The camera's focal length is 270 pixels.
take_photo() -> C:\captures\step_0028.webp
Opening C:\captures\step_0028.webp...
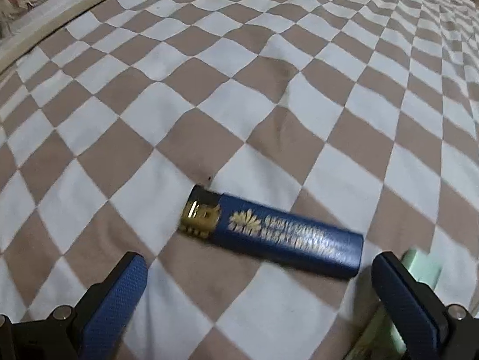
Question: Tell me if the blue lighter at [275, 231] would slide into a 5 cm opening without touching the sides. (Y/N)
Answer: Y

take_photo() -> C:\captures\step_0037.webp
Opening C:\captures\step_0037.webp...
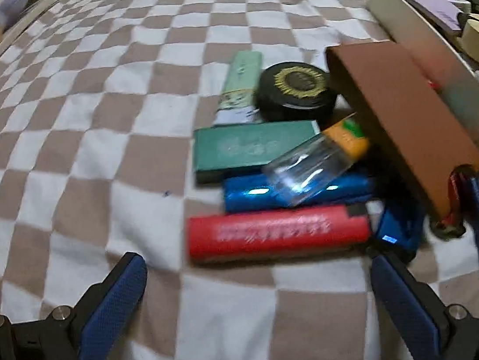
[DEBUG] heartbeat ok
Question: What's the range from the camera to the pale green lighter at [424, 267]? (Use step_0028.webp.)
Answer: Depth: 10.5 cm.

